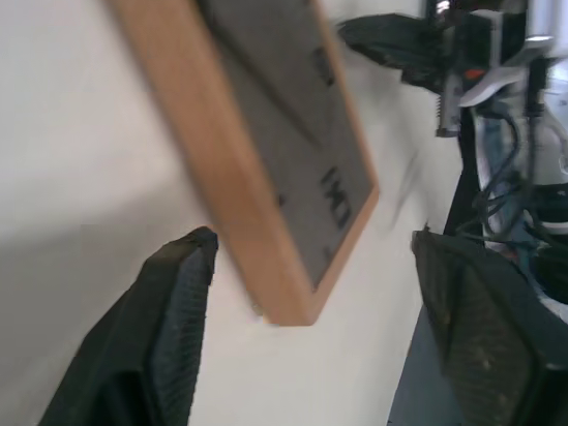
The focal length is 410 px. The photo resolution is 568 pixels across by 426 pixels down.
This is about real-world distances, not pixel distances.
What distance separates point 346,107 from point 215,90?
0.379 feet

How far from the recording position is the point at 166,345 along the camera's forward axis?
0.066 metres

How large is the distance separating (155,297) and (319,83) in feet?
0.486

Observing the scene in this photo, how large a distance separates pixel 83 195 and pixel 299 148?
0.269 feet

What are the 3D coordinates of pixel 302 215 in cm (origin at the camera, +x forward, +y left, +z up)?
(15.3, -0.7, -0.1)

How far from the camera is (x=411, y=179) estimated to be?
39.2cm

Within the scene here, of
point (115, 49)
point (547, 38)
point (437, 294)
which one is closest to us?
point (437, 294)

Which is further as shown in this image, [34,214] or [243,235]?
[243,235]

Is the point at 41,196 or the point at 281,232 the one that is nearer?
the point at 41,196

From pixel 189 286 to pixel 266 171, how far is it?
0.063 m

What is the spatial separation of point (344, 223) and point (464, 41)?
5.94 inches

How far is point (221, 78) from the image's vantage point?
0.121 meters

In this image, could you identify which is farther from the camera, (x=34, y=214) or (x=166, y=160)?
(x=166, y=160)

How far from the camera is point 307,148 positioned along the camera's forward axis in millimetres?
166

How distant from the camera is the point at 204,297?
0.302ft

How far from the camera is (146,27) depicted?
0.116 meters

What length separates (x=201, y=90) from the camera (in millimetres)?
120

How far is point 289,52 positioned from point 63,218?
0.111m

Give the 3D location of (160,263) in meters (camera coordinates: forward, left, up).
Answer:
(0.078, 0.024, -0.010)

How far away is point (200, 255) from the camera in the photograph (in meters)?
0.089

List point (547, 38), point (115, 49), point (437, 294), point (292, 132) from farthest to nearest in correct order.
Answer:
1. point (547, 38)
2. point (292, 132)
3. point (115, 49)
4. point (437, 294)

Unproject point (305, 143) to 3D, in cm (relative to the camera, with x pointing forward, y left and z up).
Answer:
(16.5, -0.9, 2.8)

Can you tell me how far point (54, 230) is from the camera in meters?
0.098
